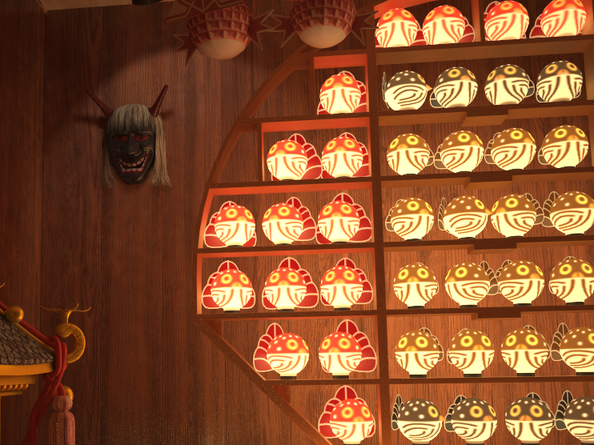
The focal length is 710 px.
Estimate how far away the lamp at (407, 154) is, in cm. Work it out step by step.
Edges: (386, 154), (432, 154)
Physical size: about 15.4 cm
Apparent size = 432 - 386 = 46 px
Distance = focal length * physical size / apparent size = 710 * 15.4 / 46 = 237.7 cm
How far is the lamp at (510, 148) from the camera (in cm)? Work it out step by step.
Edges: (485, 149), (536, 149)
Physical size: about 16.8 cm
Apparent size = 536 - 485 = 51 px
Distance = focal length * physical size / apparent size = 710 * 16.8 / 51 = 233.9 cm
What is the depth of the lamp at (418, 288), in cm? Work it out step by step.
Edges: (430, 268), (400, 300)
Physical size: about 14.2 cm
Apparent size = sqrt((430 - 400)^2 + (300 - 268)^2) = 44 px
Distance = focal length * physical size / apparent size = 710 * 14.2 / 44 = 229.1 cm
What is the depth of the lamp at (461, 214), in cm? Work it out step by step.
Edges: (446, 205), (483, 228)
Physical size: about 14.5 cm
Apparent size = sqrt((483 - 446)^2 + (228 - 205)^2) = 44 px
Distance = focal length * physical size / apparent size = 710 * 14.5 / 44 = 234.0 cm
